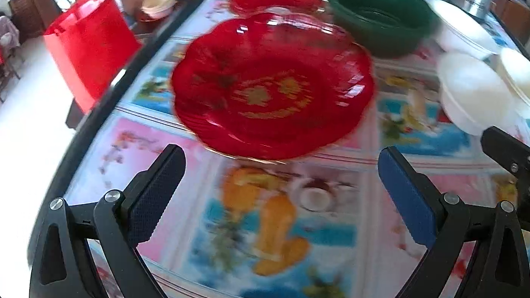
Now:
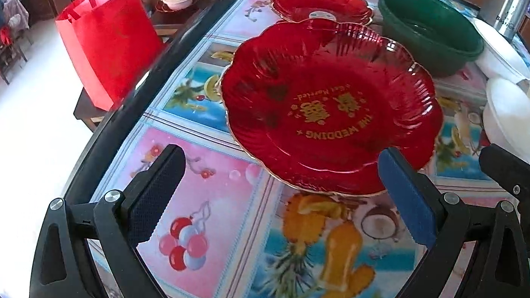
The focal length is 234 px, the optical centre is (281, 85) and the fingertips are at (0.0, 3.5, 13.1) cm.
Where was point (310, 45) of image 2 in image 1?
[255, 37]
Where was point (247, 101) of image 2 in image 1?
[196, 90]
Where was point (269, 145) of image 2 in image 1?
[214, 126]
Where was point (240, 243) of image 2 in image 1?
[185, 211]
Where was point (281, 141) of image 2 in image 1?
[225, 122]
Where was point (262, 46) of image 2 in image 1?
[211, 41]
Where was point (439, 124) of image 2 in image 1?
[369, 97]
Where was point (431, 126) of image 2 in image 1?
[363, 102]
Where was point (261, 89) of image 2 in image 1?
[209, 78]
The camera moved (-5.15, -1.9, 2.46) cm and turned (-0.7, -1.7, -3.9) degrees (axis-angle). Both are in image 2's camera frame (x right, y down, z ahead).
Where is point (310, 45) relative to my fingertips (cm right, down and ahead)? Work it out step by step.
In image 1: (255, 37)
Lens distortion: small
With the camera's turn undone = (255, 37) rotated by (0.7, 1.7, 3.9) degrees = (265, 33)
Disparity in x = 265 - 310 = -45 px
Pixels from centre = 265 - 281 = -16 px
Depth = (focal length * move right - pixels from centre * move ahead) / disparity = (234 * (-5.15) - (-16) * 2.46) / (-45) = (-1205.1 - (-39.36)) / (-45) = -1165.74 / (-45) = 25.9 cm
Right of the camera: about 3.3 cm
Down from the camera: about -4.6 cm
From the fingertips = (right, down, depth) - fingertips = (3.3, -4.6, 25.9) - (0.0, 3.5, 13.1) = (3.3, -8.1, 12.8) cm
Would closing now pinch that exact spot? no
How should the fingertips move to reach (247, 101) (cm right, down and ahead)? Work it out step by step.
In image 1: (196, 90)
Lens distortion: too large to triangulate
Depth: about 21.4 cm
Right of the camera = (x - centre x) * depth / focal length = (247 - 281) * 21.4 / 234 = -3.1 cm
Down from the camera = (y - centre y) * depth / focal length = (101 - 85) * 21.4 / 234 = 1.5 cm
From the fingertips = (right, down, depth) - fingertips = (-3.1, 1.5, 21.4) - (0.0, 3.5, 13.1) = (-3.1, -2.0, 8.3) cm
Would closing now pinch that exact spot? no
